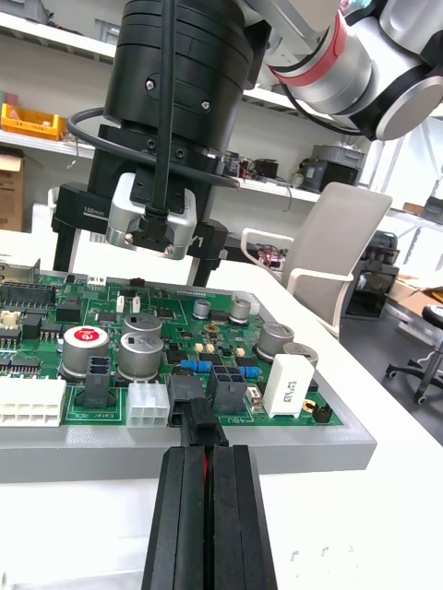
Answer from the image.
Estimate depth: the surface at (91,59). Tell me briefly. The distance from the camera to the surface at (91,59) is 2.30 meters.
What's the depth to the surface at (298,433)? Tell me briefly. The surface at (298,433) is at a depth of 0.14 meters.
Please report the distance between the lens and the surface at (373,250). Tell me briefly. The camera sees the surface at (373,250) at a depth of 2.71 meters.
